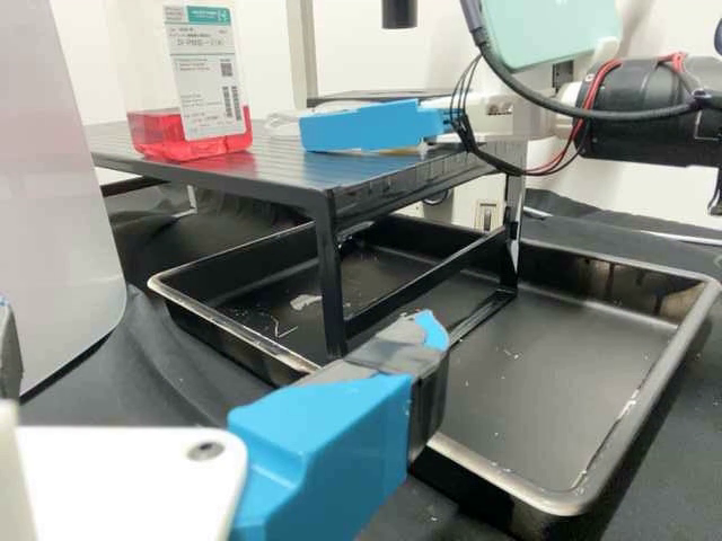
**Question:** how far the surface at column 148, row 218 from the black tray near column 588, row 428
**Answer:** 618 mm or so.

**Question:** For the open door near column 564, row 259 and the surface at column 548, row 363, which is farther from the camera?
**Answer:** No open door in view, so I can't say.

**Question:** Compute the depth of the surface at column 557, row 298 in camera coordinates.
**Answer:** About 460 mm from the camera.

